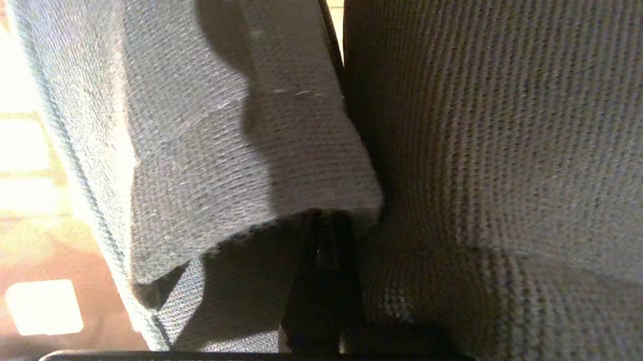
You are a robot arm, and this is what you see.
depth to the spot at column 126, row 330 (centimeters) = 39.5
